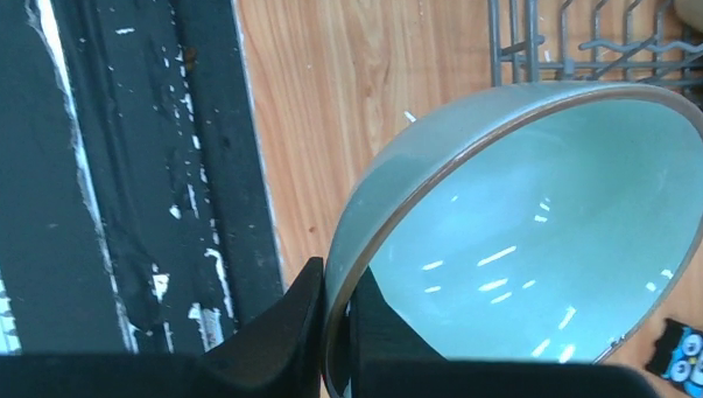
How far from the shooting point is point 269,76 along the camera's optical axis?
30.4 centimetres

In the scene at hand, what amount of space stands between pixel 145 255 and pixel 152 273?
0.47 inches

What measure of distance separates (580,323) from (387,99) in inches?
7.79

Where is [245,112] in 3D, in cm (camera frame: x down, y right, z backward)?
(-5.4, -6.7, -31.7)

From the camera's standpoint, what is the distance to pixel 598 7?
357 millimetres

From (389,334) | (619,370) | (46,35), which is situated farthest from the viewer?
(46,35)

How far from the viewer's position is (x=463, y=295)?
16.8 centimetres

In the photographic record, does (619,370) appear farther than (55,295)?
No

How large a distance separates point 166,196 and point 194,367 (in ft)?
0.904

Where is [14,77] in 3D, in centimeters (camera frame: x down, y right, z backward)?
(-6.4, -17.7, -26.5)

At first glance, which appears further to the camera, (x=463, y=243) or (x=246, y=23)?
(x=246, y=23)

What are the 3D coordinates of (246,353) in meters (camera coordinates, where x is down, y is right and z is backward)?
(0.024, -0.016, -0.078)

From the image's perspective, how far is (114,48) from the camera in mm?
280

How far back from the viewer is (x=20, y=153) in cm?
26.9

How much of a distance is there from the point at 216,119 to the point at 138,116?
44 millimetres

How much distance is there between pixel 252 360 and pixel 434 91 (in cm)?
28.5

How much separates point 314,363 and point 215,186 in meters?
0.228

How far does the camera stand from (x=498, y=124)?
100 mm

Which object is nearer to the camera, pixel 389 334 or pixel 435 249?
pixel 389 334

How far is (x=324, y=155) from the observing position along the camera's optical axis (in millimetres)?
318

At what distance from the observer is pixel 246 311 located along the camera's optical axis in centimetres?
31.8

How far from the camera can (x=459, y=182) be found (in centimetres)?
15.5

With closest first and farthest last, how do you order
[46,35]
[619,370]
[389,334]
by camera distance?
[619,370] → [389,334] → [46,35]
